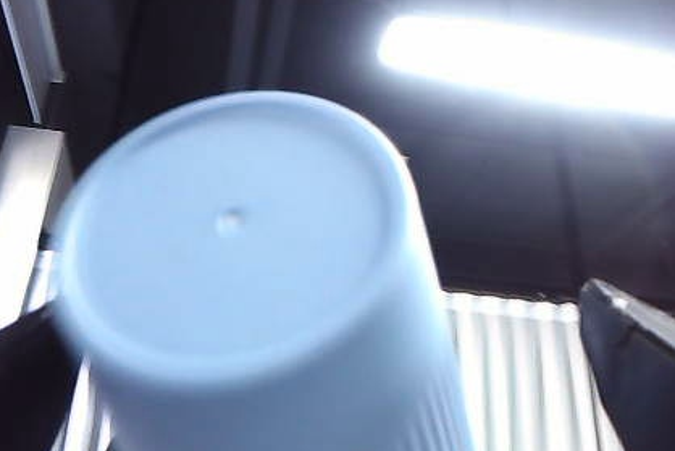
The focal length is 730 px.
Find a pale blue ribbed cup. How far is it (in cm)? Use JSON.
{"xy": [260, 304], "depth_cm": 9.3}
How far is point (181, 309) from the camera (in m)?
0.094
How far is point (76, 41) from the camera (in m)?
2.854
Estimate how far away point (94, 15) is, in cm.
273.9
